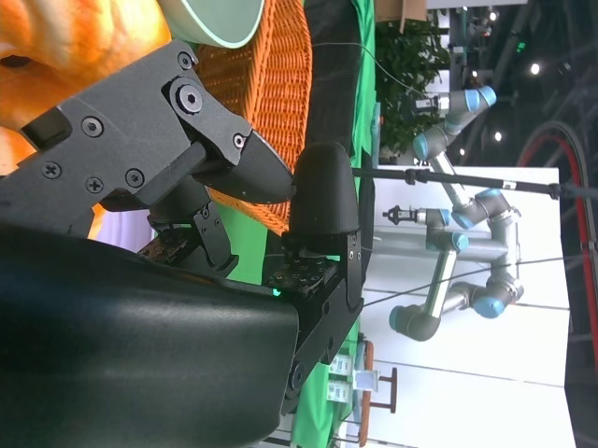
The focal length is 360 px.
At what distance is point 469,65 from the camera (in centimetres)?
500.9

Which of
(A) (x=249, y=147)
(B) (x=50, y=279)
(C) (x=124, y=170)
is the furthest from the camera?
(A) (x=249, y=147)

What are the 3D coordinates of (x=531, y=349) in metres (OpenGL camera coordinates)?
(1.042, -0.580, -1.646)

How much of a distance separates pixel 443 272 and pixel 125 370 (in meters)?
1.435

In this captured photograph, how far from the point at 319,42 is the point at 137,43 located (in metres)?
1.061

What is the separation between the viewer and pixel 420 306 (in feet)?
4.674

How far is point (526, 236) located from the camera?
176.7 centimetres

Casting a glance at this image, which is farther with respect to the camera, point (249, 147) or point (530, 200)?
point (530, 200)

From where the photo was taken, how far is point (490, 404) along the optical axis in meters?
1.647

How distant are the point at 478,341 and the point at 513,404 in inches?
11.92

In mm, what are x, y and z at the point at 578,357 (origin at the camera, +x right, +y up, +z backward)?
(2493, -1223, -3255)

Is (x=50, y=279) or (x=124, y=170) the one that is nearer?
(x=50, y=279)

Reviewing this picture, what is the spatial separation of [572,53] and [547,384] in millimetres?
3850

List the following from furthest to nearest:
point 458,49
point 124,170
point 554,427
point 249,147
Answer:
point 458,49 > point 554,427 > point 249,147 > point 124,170

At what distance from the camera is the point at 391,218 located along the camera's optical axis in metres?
1.511

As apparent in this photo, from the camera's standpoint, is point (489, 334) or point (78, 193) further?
point (489, 334)

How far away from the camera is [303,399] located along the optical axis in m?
0.776

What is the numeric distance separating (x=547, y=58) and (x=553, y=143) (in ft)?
3.474

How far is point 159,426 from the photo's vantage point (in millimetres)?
75

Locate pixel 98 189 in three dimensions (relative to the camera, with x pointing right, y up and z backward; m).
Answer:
(-0.048, 0.008, -0.084)

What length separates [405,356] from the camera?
175.7cm

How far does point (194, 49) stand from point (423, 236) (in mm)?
1392

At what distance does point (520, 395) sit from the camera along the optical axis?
1.626 metres
